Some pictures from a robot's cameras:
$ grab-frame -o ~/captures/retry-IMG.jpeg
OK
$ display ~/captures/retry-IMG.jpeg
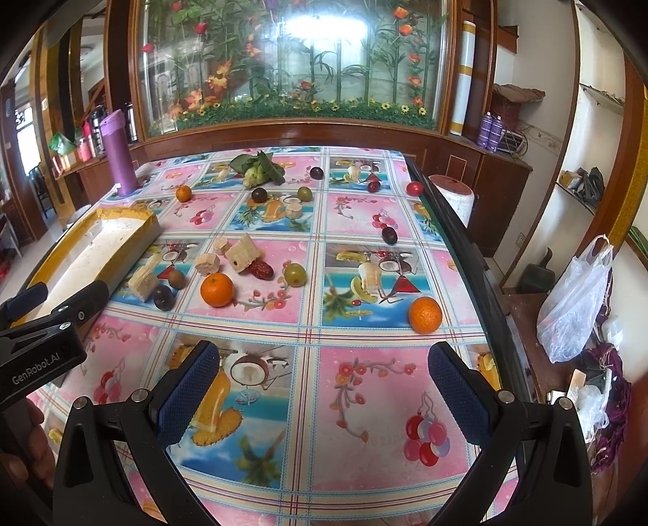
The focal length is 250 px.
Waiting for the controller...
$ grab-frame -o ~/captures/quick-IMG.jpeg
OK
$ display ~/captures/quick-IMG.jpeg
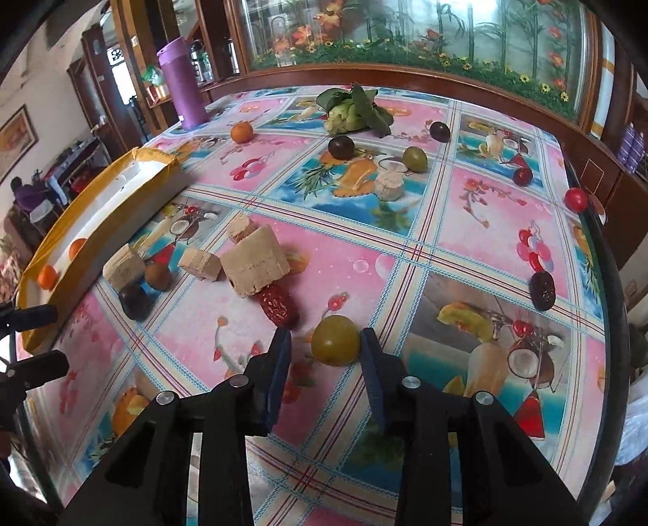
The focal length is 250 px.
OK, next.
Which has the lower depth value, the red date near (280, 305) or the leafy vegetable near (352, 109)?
The red date
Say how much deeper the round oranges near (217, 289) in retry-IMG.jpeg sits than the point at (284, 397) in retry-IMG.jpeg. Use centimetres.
Approximately 5.0 cm
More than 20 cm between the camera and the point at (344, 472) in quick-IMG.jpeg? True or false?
False
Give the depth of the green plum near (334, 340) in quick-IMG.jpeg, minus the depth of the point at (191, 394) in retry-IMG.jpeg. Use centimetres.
3.4 cm
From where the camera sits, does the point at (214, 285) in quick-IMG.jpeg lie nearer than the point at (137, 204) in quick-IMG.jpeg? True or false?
True
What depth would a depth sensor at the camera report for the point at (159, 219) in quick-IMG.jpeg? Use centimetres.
Approximately 22.1 cm
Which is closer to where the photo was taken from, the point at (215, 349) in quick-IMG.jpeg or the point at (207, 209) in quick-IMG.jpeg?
The point at (215, 349) in quick-IMG.jpeg
